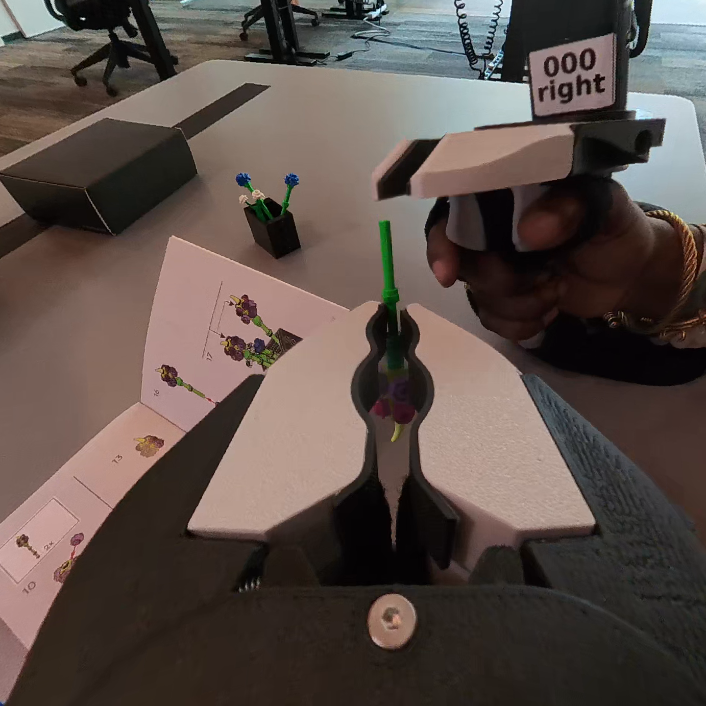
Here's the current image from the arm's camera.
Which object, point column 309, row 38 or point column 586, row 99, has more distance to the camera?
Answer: Point column 309, row 38
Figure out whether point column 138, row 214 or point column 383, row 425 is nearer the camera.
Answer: Point column 383, row 425
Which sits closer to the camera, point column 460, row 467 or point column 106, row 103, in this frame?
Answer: Point column 460, row 467
